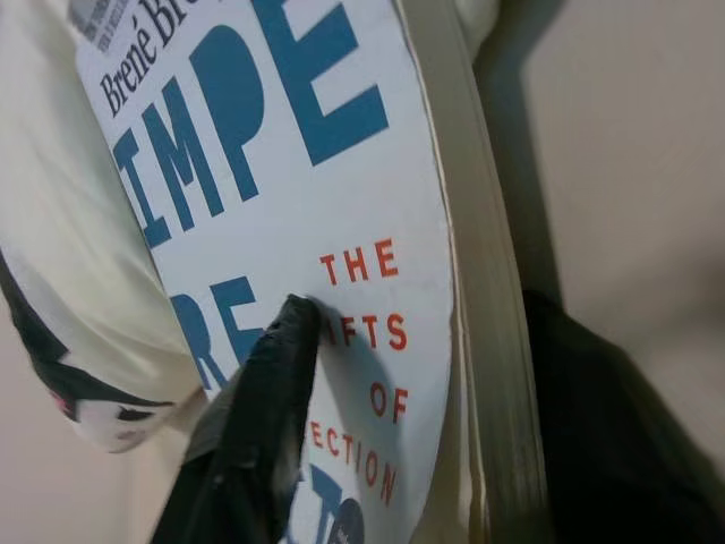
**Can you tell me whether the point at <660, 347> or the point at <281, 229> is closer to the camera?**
Between the point at <660, 347> and the point at <281, 229>, the one closer to the camera is the point at <660, 347>.

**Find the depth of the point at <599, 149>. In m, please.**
The distance between the camera and the point at <599, 149> comes out to 0.079 metres.

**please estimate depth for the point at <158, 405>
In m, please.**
From where the picture was taken, the point at <158, 405> is about 0.261 metres away.

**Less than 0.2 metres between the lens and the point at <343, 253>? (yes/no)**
Yes

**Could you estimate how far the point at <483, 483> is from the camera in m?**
The point at <483, 483> appears at a camera distance of 0.073 metres.

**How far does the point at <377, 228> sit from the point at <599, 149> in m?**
The 3D distance between the point at <599, 149> and the point at <377, 228> comes to 0.040 metres.

